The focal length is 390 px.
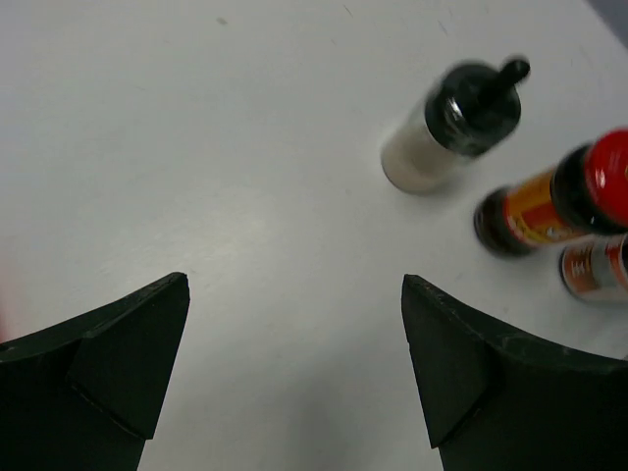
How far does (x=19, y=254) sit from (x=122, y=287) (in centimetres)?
8.1

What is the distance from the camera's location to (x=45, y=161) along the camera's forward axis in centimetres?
31.0

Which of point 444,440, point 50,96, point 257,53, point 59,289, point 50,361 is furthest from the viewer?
point 257,53

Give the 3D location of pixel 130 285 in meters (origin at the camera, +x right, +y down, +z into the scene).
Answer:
(-0.138, 0.036, 0.302)

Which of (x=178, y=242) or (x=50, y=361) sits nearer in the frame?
(x=50, y=361)

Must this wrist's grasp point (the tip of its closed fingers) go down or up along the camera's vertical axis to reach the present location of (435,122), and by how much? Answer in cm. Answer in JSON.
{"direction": "up", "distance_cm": 9.8}

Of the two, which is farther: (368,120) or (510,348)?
(368,120)

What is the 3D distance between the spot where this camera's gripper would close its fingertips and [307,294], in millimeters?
177

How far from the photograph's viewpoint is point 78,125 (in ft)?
1.051

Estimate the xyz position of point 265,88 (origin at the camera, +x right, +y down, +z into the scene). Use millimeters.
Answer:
(-38, -139, 356)

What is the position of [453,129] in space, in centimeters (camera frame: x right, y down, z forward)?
(9.9, -7.4, 25.7)

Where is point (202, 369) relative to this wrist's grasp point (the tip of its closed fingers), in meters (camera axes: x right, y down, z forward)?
(-0.075, 0.084, 0.149)

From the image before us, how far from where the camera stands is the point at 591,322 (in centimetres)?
36.2

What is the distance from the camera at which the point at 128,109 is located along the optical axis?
330mm

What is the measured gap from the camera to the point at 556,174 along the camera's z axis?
0.268 meters

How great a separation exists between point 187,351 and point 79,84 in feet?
0.802

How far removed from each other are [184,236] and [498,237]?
268mm

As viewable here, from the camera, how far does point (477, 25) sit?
0.413 meters

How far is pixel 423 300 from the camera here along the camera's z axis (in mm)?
121

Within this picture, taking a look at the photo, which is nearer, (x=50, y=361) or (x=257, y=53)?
(x=50, y=361)

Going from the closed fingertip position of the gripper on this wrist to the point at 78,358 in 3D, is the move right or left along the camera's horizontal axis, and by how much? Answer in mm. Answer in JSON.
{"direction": "left", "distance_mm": 43}

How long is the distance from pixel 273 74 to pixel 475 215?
0.231 m

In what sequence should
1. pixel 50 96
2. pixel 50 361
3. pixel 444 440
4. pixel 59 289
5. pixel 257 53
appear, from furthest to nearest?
pixel 257 53
pixel 50 96
pixel 59 289
pixel 444 440
pixel 50 361

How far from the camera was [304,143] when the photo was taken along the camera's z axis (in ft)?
1.152

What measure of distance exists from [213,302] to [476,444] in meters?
0.254

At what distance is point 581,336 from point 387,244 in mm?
206

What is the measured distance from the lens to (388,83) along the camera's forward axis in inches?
14.92
